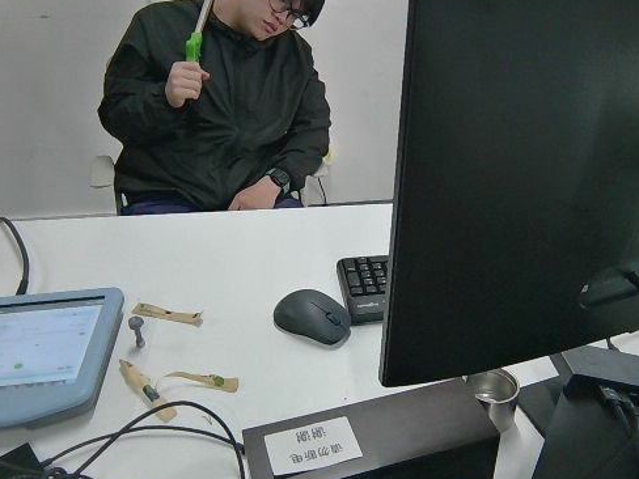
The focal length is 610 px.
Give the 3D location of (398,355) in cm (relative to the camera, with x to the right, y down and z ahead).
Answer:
(6.4, 9.4, 48.7)

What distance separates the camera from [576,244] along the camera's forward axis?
1.522 ft

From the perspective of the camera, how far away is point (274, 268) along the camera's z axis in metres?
0.91

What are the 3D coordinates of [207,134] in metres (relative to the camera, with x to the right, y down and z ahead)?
(-0.266, -0.251, 1.471)

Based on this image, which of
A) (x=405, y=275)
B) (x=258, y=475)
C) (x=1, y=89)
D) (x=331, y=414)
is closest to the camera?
(x=405, y=275)

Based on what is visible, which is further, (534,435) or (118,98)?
(118,98)

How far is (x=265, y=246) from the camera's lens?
3.158 ft

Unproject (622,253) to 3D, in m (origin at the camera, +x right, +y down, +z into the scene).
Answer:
(0.250, 0.011, 0.487)

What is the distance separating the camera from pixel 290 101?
5.129 feet

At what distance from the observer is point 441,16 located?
1.106ft

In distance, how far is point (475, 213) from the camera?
420 mm

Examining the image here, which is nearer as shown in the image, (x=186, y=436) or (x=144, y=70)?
(x=186, y=436)

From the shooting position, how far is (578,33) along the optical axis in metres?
0.37

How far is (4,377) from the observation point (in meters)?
0.69

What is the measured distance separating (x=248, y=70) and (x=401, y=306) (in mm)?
1189

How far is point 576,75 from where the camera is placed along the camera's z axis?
0.38m

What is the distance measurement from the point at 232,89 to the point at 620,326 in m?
1.17

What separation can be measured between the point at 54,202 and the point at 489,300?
88.33 inches

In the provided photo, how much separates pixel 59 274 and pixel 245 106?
28.95 inches

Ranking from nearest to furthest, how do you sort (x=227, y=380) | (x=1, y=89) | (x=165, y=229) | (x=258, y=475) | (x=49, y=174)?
1. (x=258, y=475)
2. (x=227, y=380)
3. (x=165, y=229)
4. (x=1, y=89)
5. (x=49, y=174)

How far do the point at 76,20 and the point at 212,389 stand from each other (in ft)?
5.82

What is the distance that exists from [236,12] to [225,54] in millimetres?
102

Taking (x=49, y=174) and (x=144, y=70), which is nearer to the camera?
(x=144, y=70)
